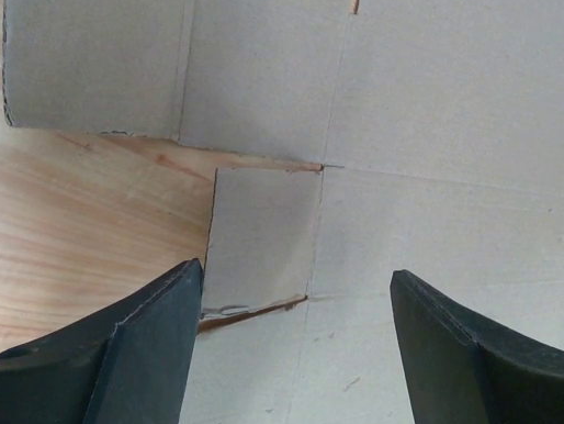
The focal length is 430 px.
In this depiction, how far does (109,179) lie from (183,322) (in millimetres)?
55

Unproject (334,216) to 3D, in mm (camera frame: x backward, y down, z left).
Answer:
(-190, 2, -23)

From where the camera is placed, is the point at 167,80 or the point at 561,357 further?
the point at 167,80

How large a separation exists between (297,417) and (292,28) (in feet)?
0.577

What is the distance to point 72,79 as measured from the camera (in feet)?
0.436

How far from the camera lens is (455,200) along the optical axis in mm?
222

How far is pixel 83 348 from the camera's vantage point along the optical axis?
0.077 m

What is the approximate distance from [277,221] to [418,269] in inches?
3.53

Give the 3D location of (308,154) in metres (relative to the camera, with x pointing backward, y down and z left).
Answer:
(-0.177, -0.024, -0.011)

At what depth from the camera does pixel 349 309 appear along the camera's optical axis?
8.11 inches

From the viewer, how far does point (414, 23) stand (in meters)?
0.185

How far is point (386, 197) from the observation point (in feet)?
0.659

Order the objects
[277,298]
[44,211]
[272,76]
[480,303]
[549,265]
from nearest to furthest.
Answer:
1. [44,211]
2. [272,76]
3. [277,298]
4. [480,303]
5. [549,265]

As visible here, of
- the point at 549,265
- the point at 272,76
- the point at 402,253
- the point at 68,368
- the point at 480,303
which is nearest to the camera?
the point at 68,368

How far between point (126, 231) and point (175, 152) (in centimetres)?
3.2

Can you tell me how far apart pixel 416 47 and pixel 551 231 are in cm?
16.5

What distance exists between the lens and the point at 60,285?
0.479 feet

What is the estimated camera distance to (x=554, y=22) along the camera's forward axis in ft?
0.742

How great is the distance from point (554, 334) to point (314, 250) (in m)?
0.228

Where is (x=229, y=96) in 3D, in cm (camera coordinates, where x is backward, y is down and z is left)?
(-15.7, -4.2, 1.9)

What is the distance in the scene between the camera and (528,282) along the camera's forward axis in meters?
0.270

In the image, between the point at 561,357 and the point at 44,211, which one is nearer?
the point at 561,357

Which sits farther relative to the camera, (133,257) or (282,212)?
(282,212)
